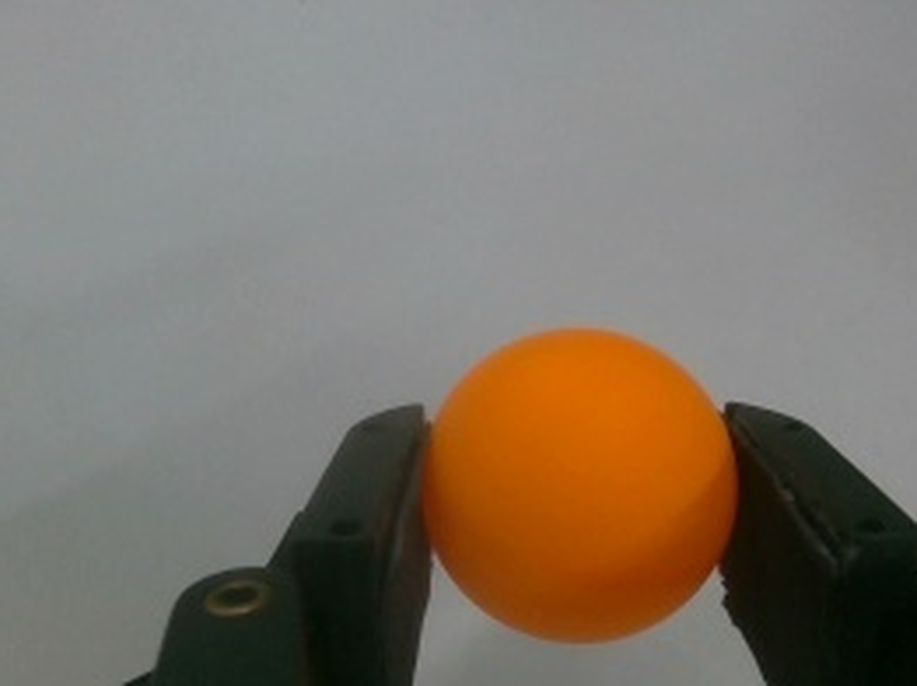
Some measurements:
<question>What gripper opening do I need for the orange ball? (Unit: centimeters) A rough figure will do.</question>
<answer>around 3cm</answer>
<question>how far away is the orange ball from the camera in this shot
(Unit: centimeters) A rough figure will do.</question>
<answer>around 7cm</answer>
